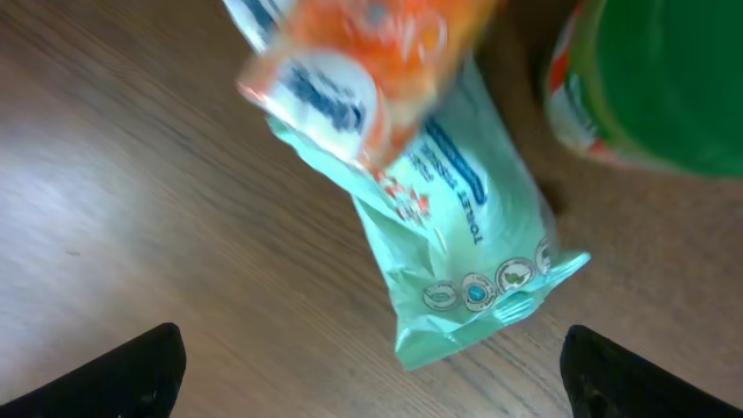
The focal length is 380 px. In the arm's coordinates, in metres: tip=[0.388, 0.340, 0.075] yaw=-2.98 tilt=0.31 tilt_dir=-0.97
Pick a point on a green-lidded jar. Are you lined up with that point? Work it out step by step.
Green-lidded jar: at (650, 80)
Where the gripper would land: (388, 272)
Gap right in the image: about 0.059 m
Gap up in the image: about 0.063 m
Image right, in the arm's axes = (cos(yaw), sin(yaw)) = (cos(-2.98), sin(-2.98)) = (-0.987, -0.161)
Image up, in the arm's axes = (-sin(yaw), cos(yaw)) = (0.161, -0.987)
Move = gap right * image right + gap up * image up = 0.059 * (-0.987, -0.161) + 0.063 * (0.161, -0.987) = (-0.048, -0.072) m
Target = tip + move = (0.388, 0.340) + (-0.048, -0.072) = (0.340, 0.268) m
Length of the move = sqrt((-0.048)^2 + (-0.072)^2) = 0.087 m
Lined up (within 0.02 m)? 0.087 >= 0.02, so no
